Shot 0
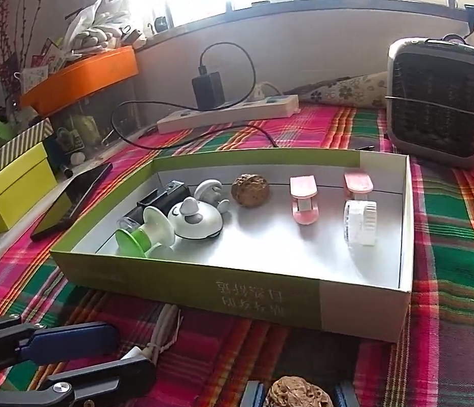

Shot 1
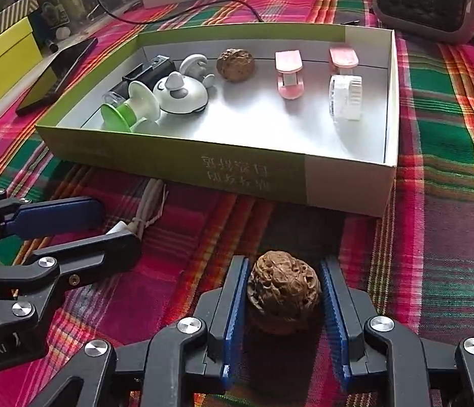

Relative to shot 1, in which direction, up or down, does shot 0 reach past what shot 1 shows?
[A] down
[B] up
B
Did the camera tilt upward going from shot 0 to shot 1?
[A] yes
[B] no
B
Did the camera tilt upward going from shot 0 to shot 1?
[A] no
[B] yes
A
